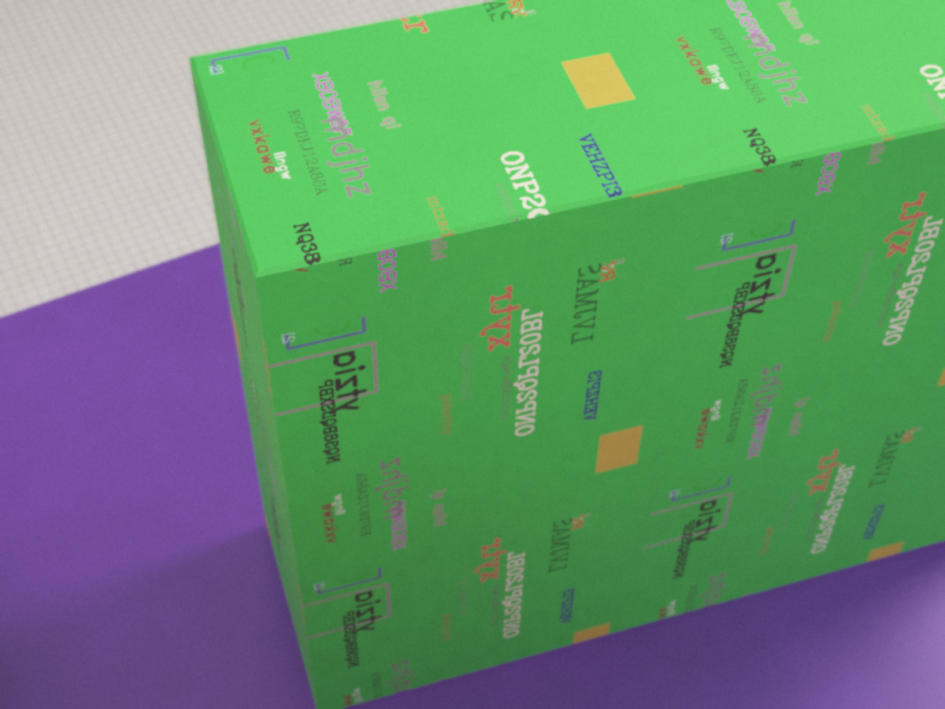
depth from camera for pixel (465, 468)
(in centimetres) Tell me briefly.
Depth: 32.2 centimetres.
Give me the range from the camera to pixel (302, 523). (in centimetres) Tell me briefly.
Roughly 31.9 centimetres.
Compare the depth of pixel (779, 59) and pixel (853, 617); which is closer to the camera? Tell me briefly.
Pixel (779, 59), I think.
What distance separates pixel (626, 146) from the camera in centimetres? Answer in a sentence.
That's 28.0 centimetres.
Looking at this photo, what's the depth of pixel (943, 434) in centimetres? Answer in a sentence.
The camera is 37.5 centimetres from pixel (943, 434).
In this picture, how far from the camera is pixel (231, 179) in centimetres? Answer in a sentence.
It's about 27.3 centimetres away.
